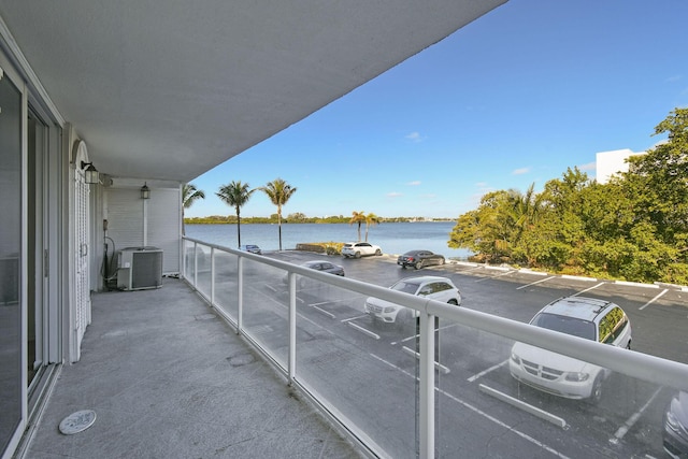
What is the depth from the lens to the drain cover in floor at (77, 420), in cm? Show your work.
Edge pixels: (58, 430), (96, 414)
Actual size parallel to the image plane ≈ 25.2 cm
Apparent size = √((96 − 58)² + (430 − 414)²) = 41 px
Focal length ≈ 320 px
Depth = focal length × actual size / apparent size = 320 × 25.2 / 41 = 196.7 cm
